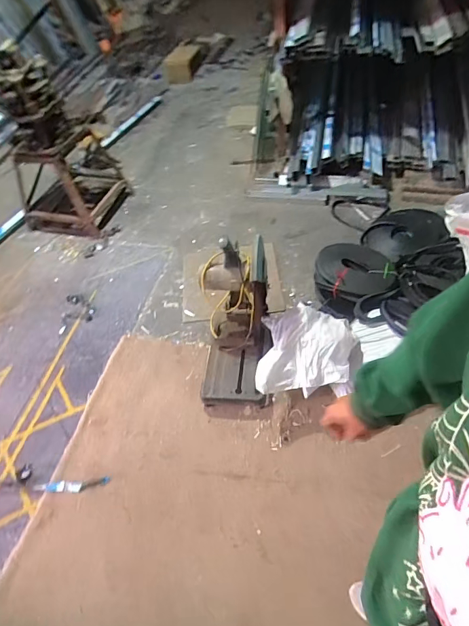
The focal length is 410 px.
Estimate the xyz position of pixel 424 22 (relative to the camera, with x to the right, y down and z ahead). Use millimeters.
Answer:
(897, -1370, 1927)

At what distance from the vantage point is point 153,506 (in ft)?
4.627

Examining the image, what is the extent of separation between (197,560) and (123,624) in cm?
26.6

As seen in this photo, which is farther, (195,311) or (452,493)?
(195,311)

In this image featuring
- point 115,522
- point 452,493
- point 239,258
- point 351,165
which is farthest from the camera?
point 351,165

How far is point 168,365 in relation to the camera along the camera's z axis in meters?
1.813

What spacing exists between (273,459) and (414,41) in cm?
203.8

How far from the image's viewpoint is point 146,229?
8.465 ft

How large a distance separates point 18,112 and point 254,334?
172.7 centimetres

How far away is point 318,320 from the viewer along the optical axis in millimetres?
1647

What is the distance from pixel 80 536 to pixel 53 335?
0.993m

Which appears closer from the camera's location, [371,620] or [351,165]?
[371,620]

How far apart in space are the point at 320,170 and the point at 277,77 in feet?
1.834

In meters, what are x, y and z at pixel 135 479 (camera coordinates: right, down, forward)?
(-0.365, 0.614, 1.491)

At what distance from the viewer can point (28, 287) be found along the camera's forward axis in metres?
2.124

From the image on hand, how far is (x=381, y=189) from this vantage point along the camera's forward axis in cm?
238.5

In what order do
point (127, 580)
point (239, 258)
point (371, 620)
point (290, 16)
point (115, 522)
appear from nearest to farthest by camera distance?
1. point (371, 620)
2. point (127, 580)
3. point (115, 522)
4. point (239, 258)
5. point (290, 16)

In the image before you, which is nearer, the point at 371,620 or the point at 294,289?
the point at 371,620

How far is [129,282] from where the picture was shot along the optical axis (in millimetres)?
2250

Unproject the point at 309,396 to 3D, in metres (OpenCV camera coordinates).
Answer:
(0.299, 0.335, 1.616)

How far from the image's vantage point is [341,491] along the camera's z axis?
1.374m

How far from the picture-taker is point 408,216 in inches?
84.02

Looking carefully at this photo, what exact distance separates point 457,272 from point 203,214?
1.487 meters
